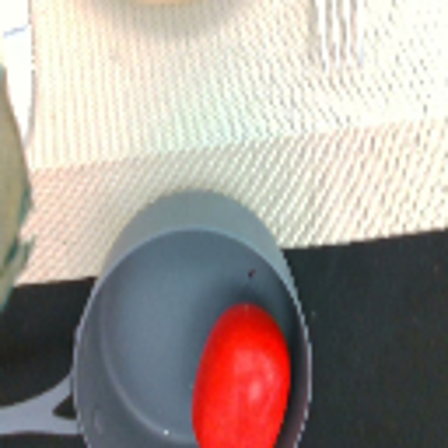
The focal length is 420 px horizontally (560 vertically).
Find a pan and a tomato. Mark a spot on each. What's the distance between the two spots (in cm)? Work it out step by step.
Pan: pixel (148, 316), depth ≈ 23.1 cm
Tomato: pixel (243, 376), depth ≈ 20.8 cm
Gap in the image plane ≈ 5.3 cm
Depth gap = 23.1 - 20.8 = 2.3 cm
Straight-line distance = √(gap in the image plane² + depth gap²) = √(5.3² + 2.3²) = 5.8 cm
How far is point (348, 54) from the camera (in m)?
0.20
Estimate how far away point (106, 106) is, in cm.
20.9
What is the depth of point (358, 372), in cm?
23.7
